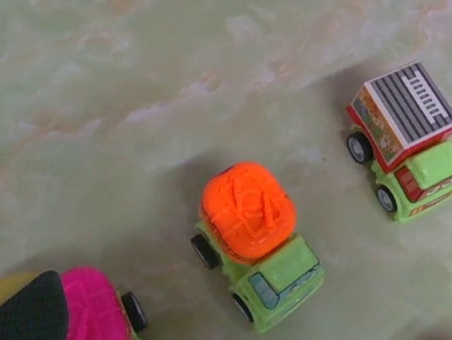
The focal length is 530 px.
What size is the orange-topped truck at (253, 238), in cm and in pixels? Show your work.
Physical size: about 5.2 cm
Edges: (210, 180), (300, 303)
Size in the image = sqrt((300 - 210)^2 + (303 - 180)^2) = 152 px
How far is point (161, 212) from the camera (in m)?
0.194
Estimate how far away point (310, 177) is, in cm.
20.8
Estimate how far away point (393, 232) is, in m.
0.203
